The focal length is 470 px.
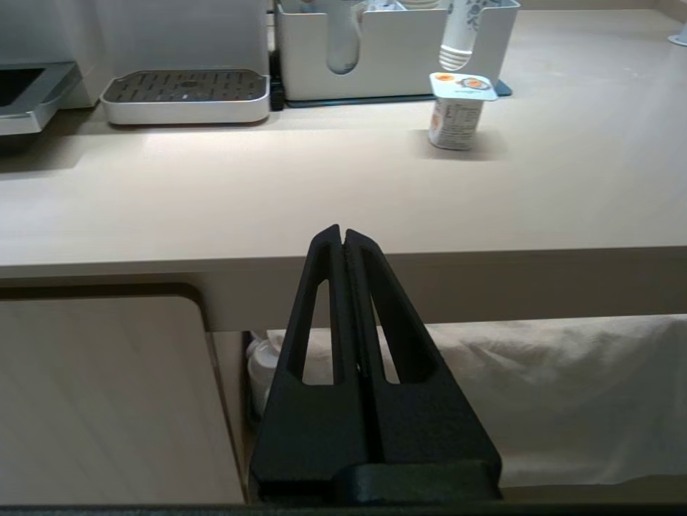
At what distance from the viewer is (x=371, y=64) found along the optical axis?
56.3 centimetres

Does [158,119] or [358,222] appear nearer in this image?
[358,222]

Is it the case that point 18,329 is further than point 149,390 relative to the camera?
No

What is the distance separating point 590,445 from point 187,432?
0.637 m

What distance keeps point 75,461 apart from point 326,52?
1.960 feet

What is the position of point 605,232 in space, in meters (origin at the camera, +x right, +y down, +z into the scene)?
(0.223, -0.022, 0.421)

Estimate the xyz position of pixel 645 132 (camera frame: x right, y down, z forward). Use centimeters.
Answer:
(34.5, -14.3, 56.7)

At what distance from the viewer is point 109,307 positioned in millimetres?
380

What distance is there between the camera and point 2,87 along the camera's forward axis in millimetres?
443

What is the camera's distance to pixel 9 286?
0.364 m

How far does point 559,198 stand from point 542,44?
0.446m

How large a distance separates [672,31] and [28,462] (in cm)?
119.7

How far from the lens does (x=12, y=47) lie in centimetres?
47.4

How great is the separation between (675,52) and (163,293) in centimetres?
85.1

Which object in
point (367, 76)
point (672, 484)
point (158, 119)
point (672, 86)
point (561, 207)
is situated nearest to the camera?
point (561, 207)

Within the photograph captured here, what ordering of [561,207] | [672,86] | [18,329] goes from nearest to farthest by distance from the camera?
[18,329] → [561,207] → [672,86]

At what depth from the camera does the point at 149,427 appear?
0.524 metres

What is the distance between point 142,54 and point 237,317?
1.166ft

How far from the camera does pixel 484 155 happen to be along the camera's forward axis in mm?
508

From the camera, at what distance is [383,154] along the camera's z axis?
49.7 centimetres

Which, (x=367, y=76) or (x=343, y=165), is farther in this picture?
(x=367, y=76)

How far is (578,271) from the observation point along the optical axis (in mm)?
420

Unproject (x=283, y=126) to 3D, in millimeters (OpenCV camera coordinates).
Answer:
(-70, -151, 533)
